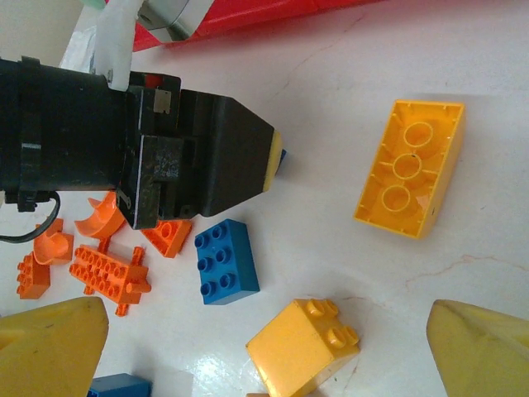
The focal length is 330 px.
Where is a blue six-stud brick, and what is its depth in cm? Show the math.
Location: (225, 260)
Endpoints: (197, 267), (252, 256)
Size in the image = √((252 − 197)² + (267 − 256)²) = 56 px
Physical size ≈ 3.7 cm
Depth = focal length × physical size ÷ size in the image = 330 × 3.7 ÷ 56 = 21.8 cm
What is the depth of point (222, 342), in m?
0.21
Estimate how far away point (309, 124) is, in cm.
21.7
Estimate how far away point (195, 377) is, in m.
0.22
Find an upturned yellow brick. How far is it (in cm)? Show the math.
Location: (411, 168)
Endpoints: (390, 231), (436, 102)
Size in the image = √((436 − 390)² + (231 − 102)²) = 137 px
Physical size ≈ 6.3 cm
Depth = focal length × physical size ÷ size in the image = 330 × 6.3 ÷ 137 = 15.2 cm
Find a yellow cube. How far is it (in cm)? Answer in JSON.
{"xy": [302, 348], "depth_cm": 14.6}
